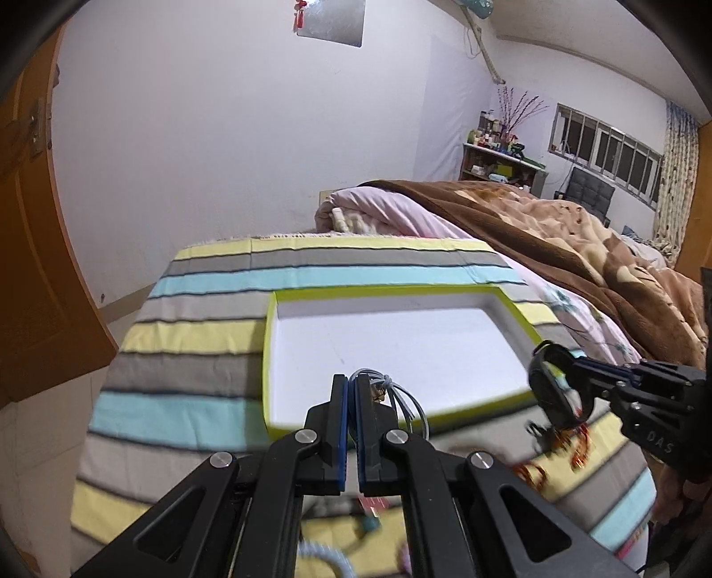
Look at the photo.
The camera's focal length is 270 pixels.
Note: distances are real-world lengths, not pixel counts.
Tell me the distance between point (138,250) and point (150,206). Approximately 20.6 cm.
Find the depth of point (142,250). Looks like 92.1 cm.
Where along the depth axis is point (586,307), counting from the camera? Approximately 44.6 cm.
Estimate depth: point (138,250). Somewhere near 90.9 cm.
